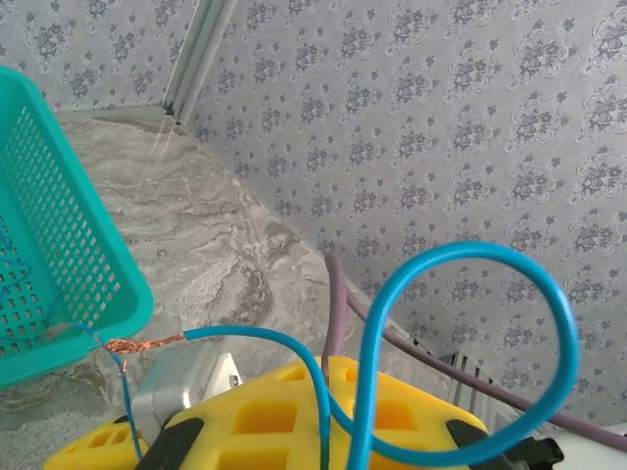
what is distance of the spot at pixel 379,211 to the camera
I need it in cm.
68.0 cm.
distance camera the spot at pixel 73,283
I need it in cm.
35.9 cm.
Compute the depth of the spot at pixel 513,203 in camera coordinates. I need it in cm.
57.9 cm.
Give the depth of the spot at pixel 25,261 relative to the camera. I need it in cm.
38.3 cm.
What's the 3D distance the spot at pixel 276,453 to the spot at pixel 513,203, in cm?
60.8 cm.
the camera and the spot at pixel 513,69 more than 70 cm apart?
No.
